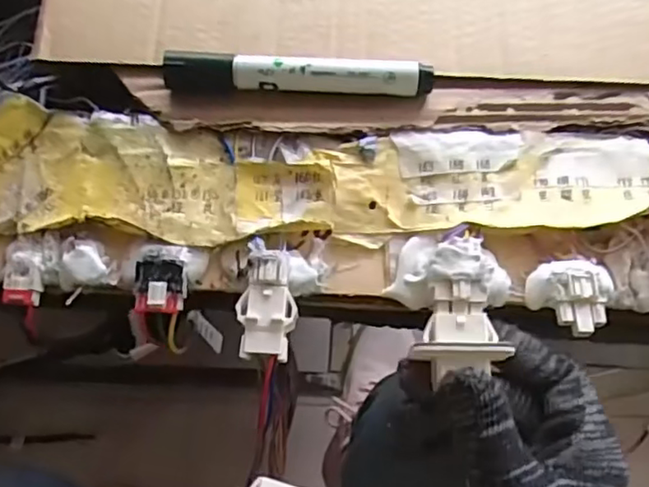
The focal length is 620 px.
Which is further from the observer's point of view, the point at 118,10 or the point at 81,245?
the point at 118,10

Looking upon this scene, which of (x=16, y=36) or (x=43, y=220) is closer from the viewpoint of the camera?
(x=43, y=220)

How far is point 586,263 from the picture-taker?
28.7 cm

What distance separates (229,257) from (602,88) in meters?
0.213

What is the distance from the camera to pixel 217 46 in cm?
32.3

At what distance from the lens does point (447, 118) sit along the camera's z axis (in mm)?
312

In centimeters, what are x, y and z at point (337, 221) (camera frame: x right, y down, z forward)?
(0.6, -1.0, 29.6)

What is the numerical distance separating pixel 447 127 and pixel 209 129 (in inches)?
4.67

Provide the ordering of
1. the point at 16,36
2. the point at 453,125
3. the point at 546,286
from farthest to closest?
the point at 16,36 > the point at 453,125 > the point at 546,286

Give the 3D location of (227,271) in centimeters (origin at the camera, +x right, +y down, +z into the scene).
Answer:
(-4.5, 1.3, 28.7)

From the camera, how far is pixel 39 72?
32.7 centimetres

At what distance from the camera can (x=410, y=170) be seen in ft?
0.996

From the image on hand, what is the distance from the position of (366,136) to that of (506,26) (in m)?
0.102

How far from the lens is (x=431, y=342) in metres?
0.267

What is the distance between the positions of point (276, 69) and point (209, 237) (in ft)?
0.292

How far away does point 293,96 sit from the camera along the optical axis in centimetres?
31.2

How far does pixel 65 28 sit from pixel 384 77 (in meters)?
0.170

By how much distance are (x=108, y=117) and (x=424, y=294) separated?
17.6 cm

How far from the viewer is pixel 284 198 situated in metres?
0.293

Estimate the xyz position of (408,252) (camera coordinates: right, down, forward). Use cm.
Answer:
(4.0, 0.4, 29.3)

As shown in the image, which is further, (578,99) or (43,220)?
(578,99)

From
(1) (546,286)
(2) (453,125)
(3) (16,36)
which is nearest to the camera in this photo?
(1) (546,286)

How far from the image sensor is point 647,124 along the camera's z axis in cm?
31.6
